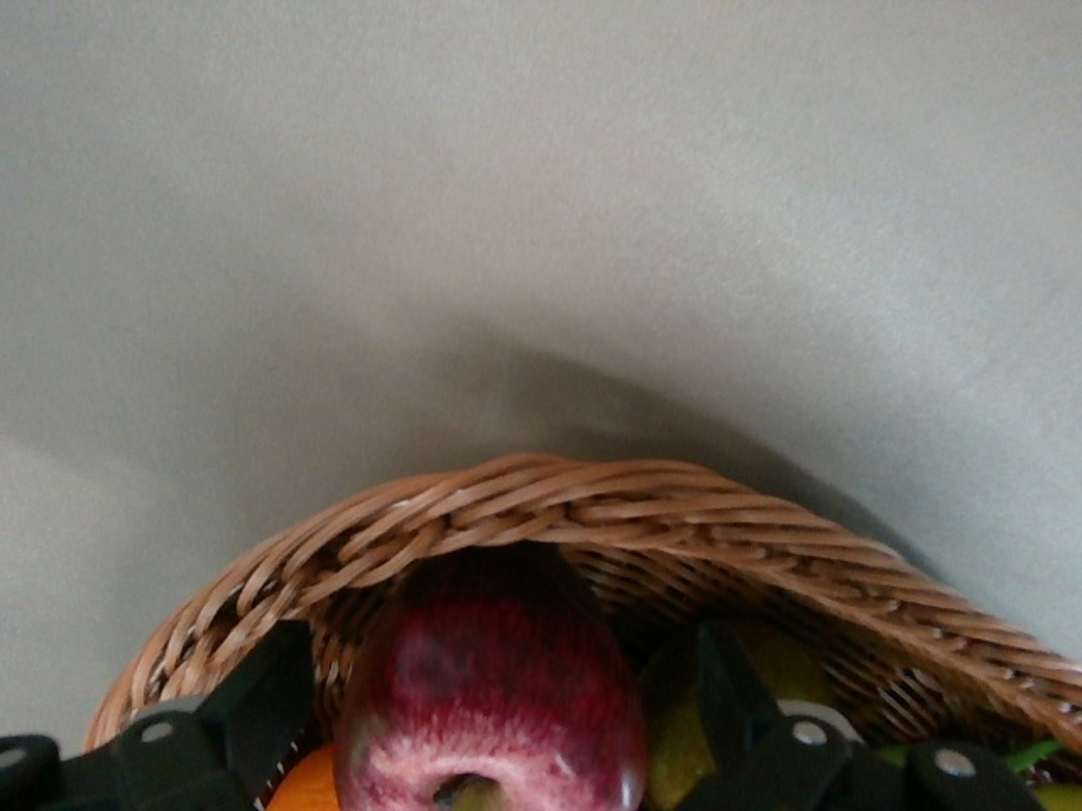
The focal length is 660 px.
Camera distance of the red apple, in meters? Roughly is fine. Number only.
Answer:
0.13
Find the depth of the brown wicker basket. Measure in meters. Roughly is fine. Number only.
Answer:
0.14
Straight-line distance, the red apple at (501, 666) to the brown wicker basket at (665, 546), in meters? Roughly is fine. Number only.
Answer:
0.04
